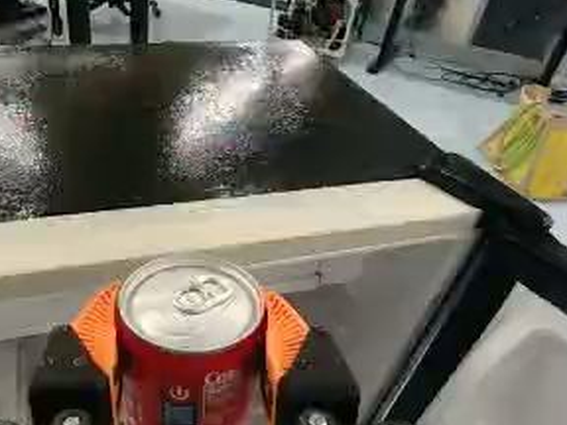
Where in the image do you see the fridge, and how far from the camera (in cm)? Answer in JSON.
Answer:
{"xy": [132, 134], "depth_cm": 39.2}

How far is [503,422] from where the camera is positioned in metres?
0.407

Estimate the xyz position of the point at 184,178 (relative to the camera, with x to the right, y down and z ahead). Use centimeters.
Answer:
(-7.6, -2.6, 35.3)

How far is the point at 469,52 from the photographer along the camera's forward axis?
3.208 meters

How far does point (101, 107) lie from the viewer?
422 millimetres

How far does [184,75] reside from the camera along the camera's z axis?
0.509m

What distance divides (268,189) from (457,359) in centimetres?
23.4

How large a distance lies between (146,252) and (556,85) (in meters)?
3.310

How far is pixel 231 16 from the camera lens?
11.527 ft

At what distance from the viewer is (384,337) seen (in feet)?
1.661

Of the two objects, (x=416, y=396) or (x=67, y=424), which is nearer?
(x=67, y=424)

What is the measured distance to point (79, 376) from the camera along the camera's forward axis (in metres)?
0.116

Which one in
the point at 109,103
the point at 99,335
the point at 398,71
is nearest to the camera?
the point at 99,335

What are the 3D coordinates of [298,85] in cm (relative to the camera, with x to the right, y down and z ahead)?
(1.5, -13.9, 53.7)

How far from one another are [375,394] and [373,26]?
3.058m

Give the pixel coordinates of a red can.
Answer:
(189,400)

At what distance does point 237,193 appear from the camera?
1.144 ft

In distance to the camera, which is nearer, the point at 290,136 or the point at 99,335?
the point at 99,335

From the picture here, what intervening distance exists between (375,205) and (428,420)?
0.604 ft
